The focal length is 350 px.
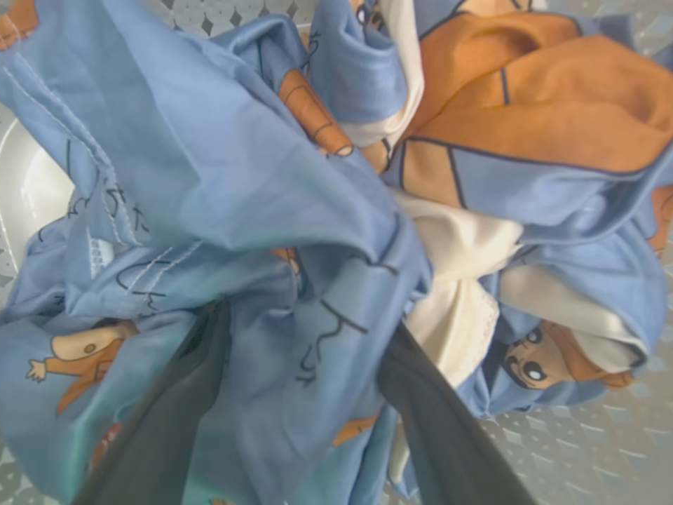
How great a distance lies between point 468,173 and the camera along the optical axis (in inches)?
4.53

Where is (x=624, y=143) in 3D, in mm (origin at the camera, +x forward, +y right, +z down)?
(107, 84, -32)

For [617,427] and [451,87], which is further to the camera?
[617,427]

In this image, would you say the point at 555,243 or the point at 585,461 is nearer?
the point at 555,243

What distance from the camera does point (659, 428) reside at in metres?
0.156

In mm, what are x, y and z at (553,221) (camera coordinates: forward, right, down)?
(113, 66, -10)

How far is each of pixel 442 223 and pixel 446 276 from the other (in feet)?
0.064

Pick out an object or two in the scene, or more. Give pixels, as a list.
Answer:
- clothes (236,176)

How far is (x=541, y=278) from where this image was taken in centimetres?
13.3

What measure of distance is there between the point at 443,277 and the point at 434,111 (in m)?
0.058

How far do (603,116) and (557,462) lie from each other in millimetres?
156

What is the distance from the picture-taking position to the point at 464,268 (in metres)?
0.124

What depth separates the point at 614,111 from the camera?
0.108m

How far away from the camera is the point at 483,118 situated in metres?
0.113

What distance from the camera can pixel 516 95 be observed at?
0.111 metres

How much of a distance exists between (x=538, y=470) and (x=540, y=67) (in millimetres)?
178

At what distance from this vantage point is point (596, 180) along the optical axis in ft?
0.359
